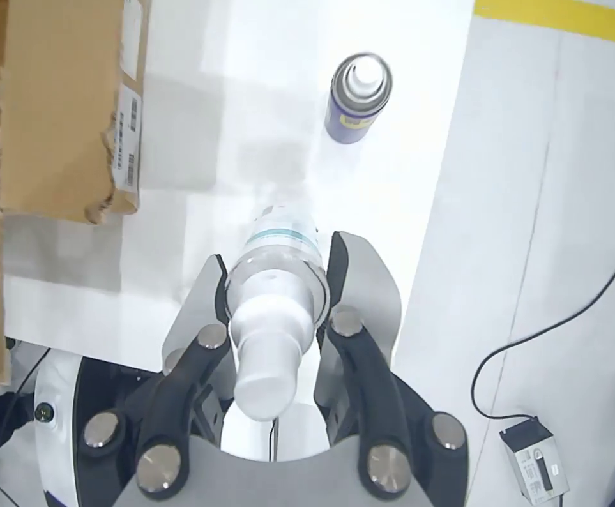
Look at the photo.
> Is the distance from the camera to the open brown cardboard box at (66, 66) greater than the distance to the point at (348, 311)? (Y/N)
Y
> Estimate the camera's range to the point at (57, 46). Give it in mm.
approx. 170 mm
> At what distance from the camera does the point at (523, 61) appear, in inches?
approx. 33.4 in
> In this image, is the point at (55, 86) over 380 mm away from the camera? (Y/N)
N
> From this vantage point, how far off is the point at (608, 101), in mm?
approx. 864 mm
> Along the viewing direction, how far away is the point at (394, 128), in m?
approx. 0.316 m
